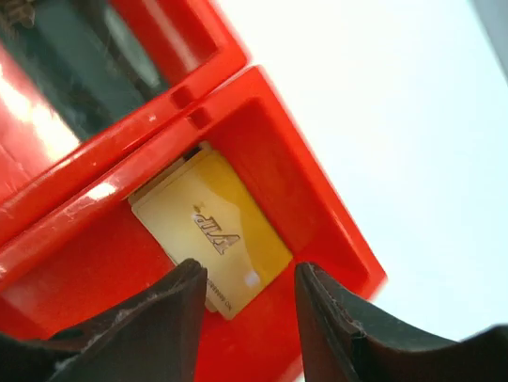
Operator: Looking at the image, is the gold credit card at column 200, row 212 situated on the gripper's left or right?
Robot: Left.
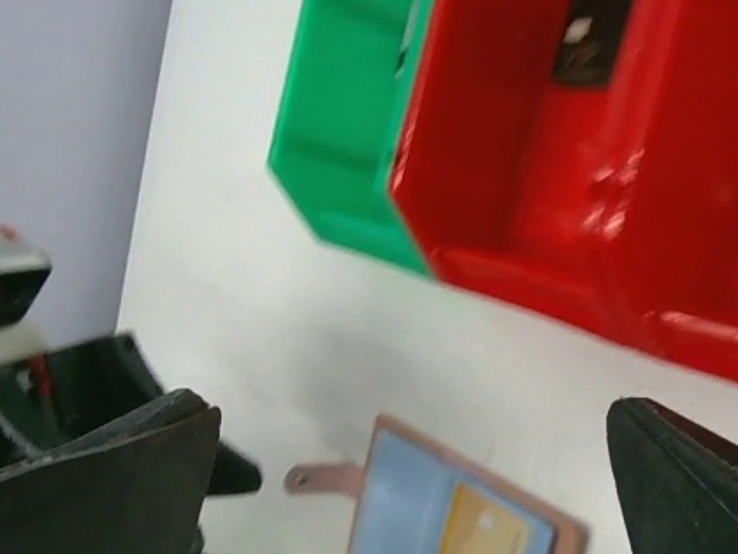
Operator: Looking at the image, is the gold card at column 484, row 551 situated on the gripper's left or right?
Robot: Right.
